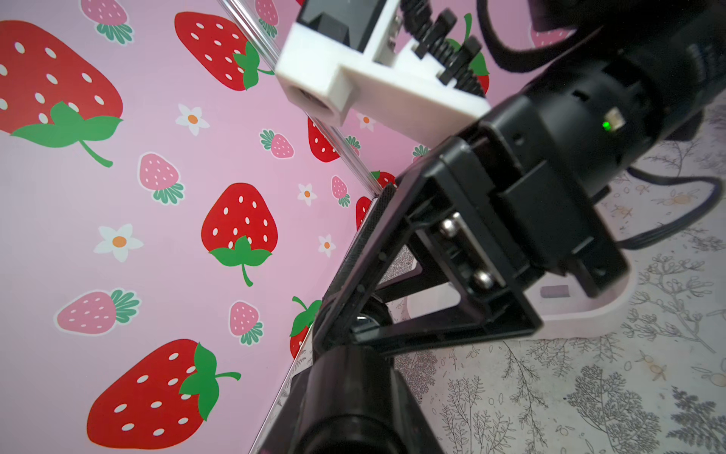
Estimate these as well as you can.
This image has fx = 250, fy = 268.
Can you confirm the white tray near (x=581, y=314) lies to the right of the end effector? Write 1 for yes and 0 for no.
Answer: 1
